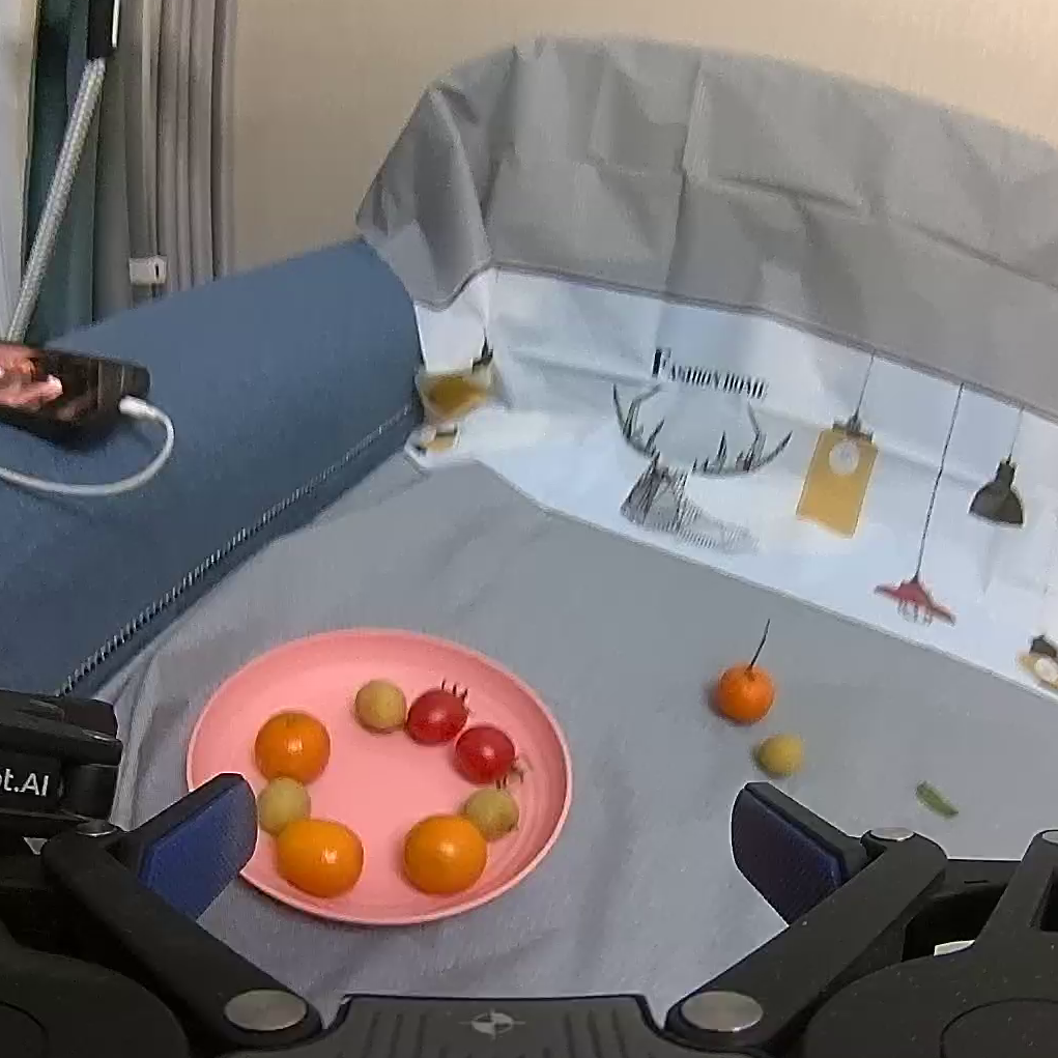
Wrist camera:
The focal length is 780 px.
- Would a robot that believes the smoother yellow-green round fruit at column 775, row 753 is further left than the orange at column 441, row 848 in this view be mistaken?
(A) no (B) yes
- B
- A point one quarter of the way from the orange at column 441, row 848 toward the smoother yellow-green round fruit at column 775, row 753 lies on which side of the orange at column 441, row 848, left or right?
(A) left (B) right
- B
